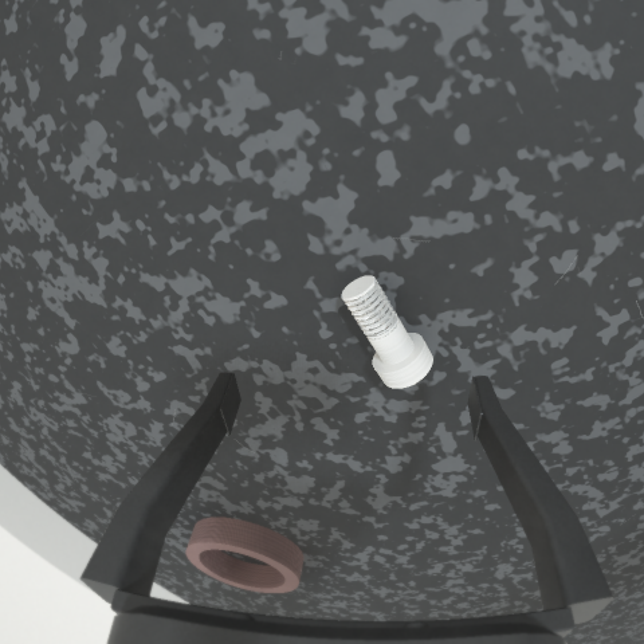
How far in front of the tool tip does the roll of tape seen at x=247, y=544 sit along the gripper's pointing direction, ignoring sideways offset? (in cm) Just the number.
4
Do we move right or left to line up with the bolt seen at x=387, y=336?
right
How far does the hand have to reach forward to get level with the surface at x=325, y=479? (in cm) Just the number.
6
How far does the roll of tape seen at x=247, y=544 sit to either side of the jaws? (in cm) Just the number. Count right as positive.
-9
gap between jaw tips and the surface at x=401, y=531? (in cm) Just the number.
20
